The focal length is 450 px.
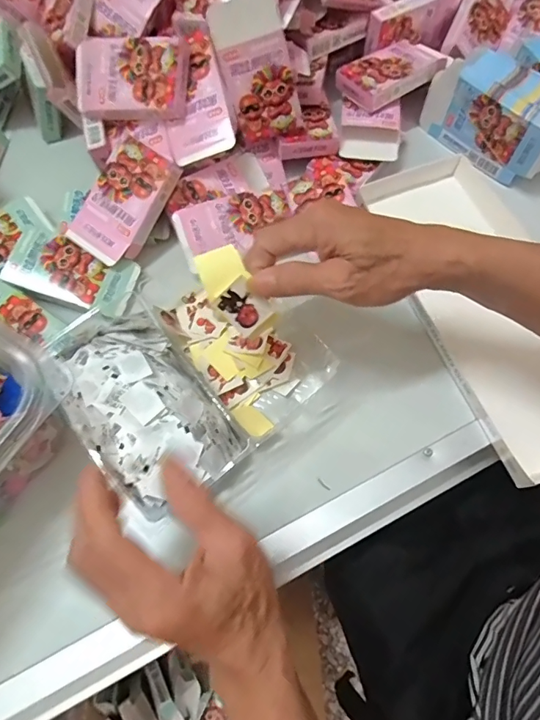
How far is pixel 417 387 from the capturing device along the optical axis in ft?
1.42

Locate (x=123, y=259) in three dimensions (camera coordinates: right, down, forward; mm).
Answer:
(-149, -102, 458)

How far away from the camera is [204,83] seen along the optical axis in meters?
0.44

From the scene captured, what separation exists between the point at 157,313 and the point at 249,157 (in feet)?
0.69

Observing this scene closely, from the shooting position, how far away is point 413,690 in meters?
0.40

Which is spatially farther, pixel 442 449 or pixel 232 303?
pixel 442 449

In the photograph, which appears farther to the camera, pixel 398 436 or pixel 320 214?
pixel 398 436

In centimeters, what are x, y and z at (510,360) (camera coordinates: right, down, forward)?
(23.6, 0.0, 44.3)

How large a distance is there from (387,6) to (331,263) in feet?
1.33

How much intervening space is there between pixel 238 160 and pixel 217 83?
76 millimetres

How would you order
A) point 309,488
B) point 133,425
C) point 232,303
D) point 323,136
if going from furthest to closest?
point 323,136, point 309,488, point 133,425, point 232,303

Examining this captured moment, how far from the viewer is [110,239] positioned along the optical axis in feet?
1.49

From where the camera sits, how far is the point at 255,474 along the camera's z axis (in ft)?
1.35

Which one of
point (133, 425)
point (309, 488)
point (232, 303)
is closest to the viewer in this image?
point (232, 303)

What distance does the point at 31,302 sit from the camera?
0.43m

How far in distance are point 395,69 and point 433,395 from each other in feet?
1.18

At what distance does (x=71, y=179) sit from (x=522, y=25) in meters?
0.59

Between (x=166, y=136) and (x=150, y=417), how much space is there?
0.947ft

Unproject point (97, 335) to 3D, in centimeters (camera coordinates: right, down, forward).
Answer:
(-15.7, -2.2, 40.9)

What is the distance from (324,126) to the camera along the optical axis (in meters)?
0.50

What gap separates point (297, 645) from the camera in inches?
30.60

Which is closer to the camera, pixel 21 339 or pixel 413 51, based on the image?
pixel 21 339

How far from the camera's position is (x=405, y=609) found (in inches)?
18.08
